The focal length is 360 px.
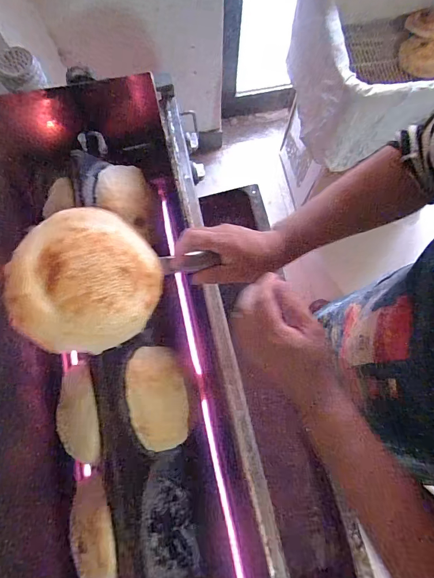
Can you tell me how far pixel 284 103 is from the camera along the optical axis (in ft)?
5.138

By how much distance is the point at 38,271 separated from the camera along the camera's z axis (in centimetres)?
32.1

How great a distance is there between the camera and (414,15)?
3.088 ft

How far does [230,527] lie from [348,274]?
3.139 ft

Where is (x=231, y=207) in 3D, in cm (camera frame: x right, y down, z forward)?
(3.4, -18.9, 81.8)

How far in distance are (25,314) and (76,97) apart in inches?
17.23

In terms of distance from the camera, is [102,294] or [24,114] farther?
[24,114]

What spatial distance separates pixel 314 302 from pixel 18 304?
3.853 feet

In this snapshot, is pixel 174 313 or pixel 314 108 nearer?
pixel 174 313

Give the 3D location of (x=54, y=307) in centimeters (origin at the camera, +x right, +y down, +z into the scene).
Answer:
(-14.1, 1.5, 31.8)

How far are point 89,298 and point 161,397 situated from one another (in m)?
0.213

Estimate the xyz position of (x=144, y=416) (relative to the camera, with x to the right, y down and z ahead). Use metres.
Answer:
(-0.092, 0.159, 0.475)

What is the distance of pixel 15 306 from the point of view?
31.3 centimetres

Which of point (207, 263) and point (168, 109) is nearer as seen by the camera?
point (207, 263)

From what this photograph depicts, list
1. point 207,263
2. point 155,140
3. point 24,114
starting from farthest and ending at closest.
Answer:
point 155,140, point 24,114, point 207,263

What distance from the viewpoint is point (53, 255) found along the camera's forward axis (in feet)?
1.069

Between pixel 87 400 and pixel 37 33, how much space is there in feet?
3.085

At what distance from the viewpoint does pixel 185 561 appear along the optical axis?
1.607 ft

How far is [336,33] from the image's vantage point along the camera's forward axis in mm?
720

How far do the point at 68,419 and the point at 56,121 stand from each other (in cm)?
48.6

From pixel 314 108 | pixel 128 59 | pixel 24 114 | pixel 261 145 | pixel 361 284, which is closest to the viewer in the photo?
pixel 24 114

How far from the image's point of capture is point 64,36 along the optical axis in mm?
907

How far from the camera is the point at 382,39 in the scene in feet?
3.193
